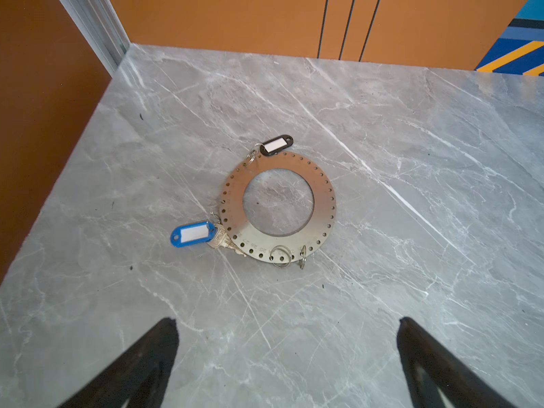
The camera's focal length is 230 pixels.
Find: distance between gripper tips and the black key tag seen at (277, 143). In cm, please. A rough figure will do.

~25 centimetres

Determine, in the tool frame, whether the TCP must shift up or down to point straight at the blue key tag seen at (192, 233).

down

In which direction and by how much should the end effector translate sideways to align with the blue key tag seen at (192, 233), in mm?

103 millimetres left

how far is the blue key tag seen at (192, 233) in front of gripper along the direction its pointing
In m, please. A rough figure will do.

~0.15 metres

